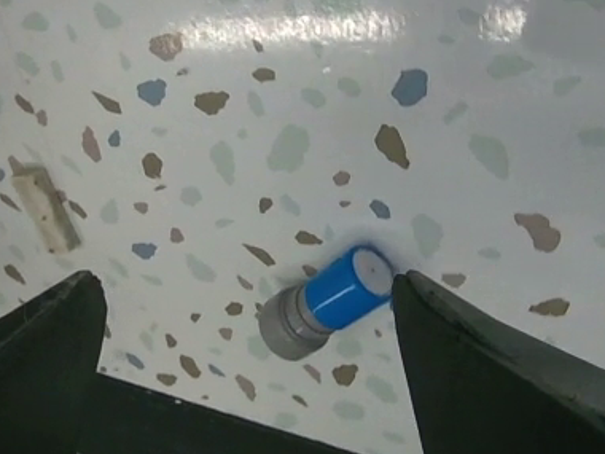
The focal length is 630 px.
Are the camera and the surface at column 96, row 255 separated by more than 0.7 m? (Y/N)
N
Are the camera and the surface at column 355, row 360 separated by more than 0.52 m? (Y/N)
N
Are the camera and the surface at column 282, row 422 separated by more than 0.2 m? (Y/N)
Y
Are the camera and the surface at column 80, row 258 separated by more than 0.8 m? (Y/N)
N
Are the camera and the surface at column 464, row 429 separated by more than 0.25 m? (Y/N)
N
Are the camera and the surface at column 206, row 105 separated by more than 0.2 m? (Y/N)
Y
